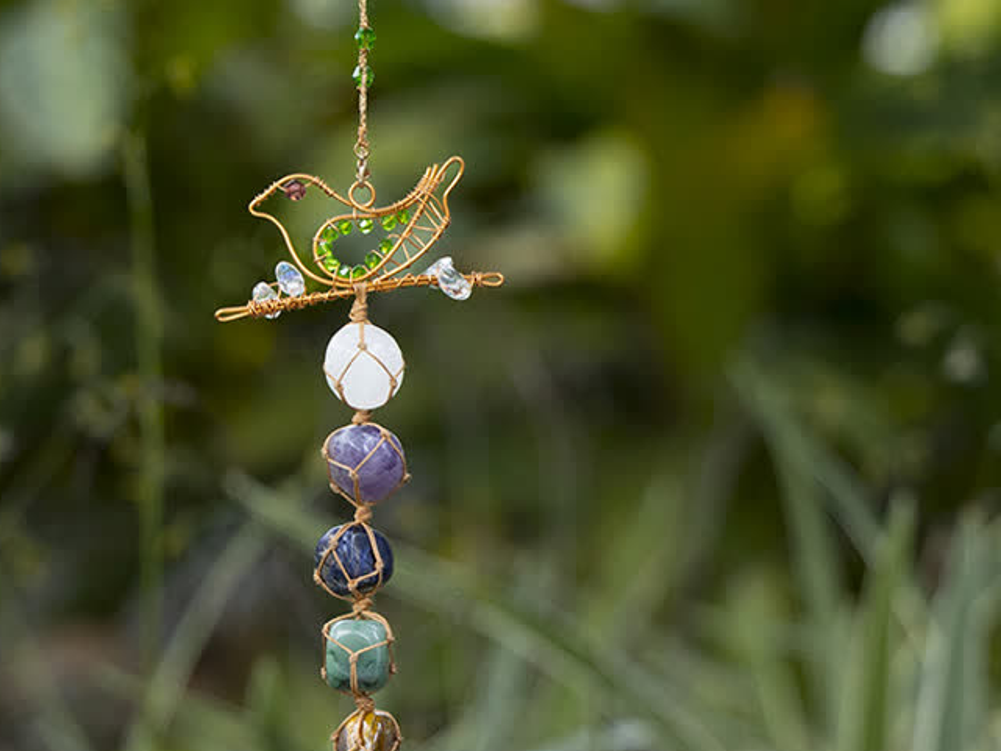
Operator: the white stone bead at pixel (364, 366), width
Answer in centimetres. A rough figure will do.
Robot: About 2 centimetres.
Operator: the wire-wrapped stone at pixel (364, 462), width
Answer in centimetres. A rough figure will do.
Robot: About 2 centimetres.
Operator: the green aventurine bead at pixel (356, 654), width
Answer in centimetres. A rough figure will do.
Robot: About 2 centimetres.
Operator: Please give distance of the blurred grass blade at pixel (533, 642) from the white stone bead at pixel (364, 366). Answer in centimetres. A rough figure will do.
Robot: I get 31 centimetres.
